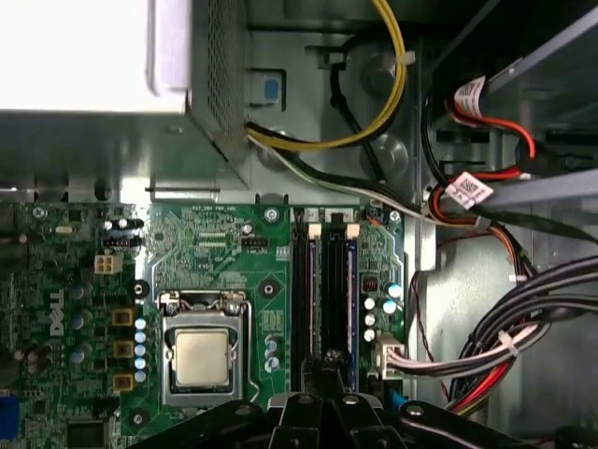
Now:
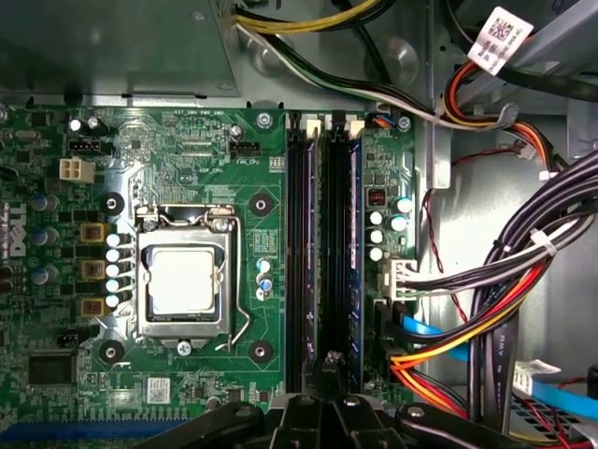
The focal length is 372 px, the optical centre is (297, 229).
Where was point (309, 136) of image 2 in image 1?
[311, 236]
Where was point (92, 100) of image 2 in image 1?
[120, 195]
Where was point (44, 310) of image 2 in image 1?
[79, 382]
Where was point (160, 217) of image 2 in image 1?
[181, 302]
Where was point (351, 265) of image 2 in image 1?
[347, 346]
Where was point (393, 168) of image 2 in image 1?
[385, 255]
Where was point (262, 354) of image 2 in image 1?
hidden
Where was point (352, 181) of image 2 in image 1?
[348, 275]
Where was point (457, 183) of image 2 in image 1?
[442, 261]
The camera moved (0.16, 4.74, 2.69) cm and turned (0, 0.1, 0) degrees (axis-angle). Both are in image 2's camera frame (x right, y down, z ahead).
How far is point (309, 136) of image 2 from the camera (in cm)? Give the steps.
Match in image 1: (311, 236)
Lens distortion: small
Without the rotation = (311, 236) rotated by (0, -0.1, 0) degrees = (310, 236)
Disparity in y = 236 - 136 = 100 px
Pixels from centre = 236 - 229 = 7 px
Depth = (focal length × move down - pixels from centre × move ahead) / disparity = (372 × 4.74 - 7 × 2.69) / 100 = (1763.28 - 18.83) / 100 = 1744.45 / 100 = 17.4 cm
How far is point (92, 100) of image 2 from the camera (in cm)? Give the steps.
Match in image 1: (120, 195)
Lens distortion: small
Without the rotation = (120, 195) rotated by (0, -0.1, 0) degrees = (119, 195)
Disparity in y = 195 - 100 = 95 px
Pixels from centre = 195 - 229 = -34 px
Depth = (focal length × move down - pixels from centre × move ahead) / disparity = (372 × 4.74 - (-34) × 2.69) / 95 = (1763.28 - (-91.46)) / 95 = 1854.74 / 95 = 19.5 cm
